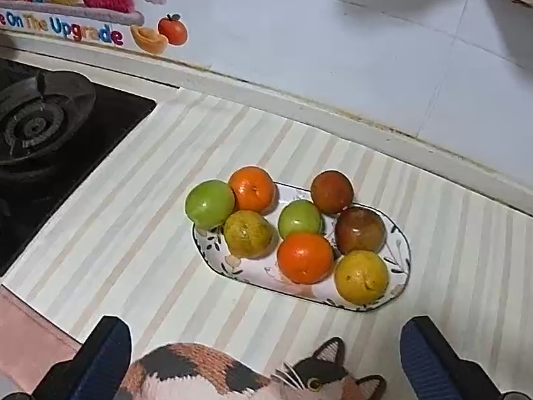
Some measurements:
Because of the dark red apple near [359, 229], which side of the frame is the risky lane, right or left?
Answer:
Right.
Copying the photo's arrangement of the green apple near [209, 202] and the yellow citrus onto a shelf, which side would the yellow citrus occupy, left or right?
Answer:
Right.
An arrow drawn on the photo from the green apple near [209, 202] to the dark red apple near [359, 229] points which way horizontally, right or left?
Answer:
Right.
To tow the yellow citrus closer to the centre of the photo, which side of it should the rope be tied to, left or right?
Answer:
Left.
